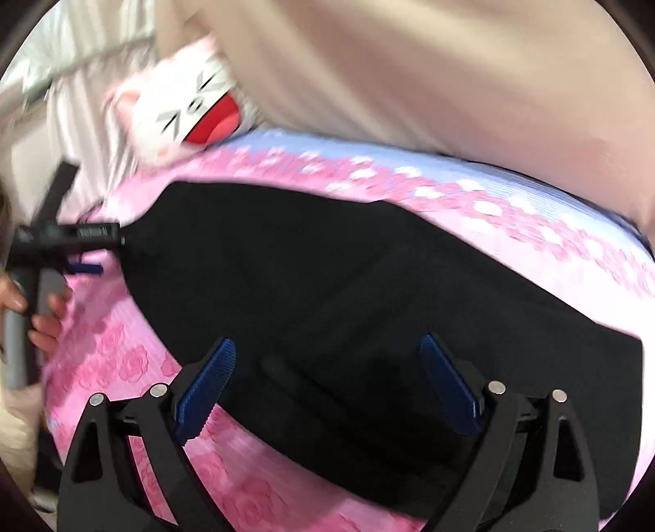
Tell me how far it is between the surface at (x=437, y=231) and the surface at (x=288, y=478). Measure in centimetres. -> About 21.7 cm
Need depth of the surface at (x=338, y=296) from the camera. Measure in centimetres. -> About 18.4 cm
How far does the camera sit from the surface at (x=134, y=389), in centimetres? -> About 14.3 cm
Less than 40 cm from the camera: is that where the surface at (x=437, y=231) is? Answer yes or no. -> Yes
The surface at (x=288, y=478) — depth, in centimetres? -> About 10.6 cm
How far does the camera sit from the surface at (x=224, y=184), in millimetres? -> About 309 mm
